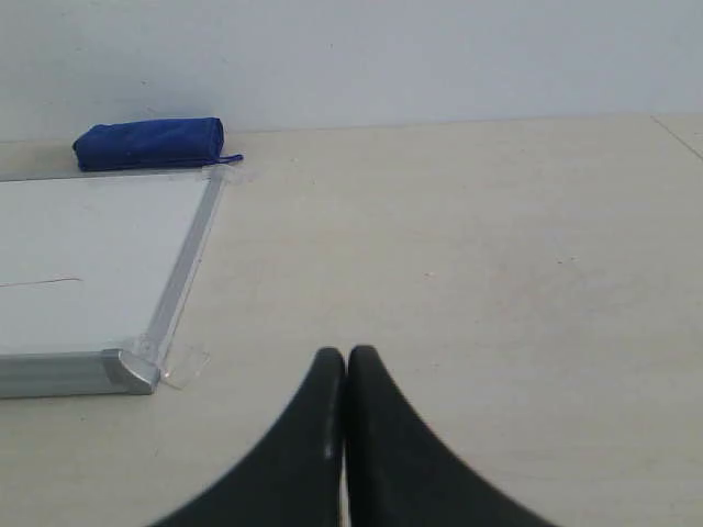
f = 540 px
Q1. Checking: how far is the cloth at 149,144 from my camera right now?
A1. The camera is 0.57 m from the cloth at 149,144.

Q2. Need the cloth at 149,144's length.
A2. Around 0.16 m, longest side.

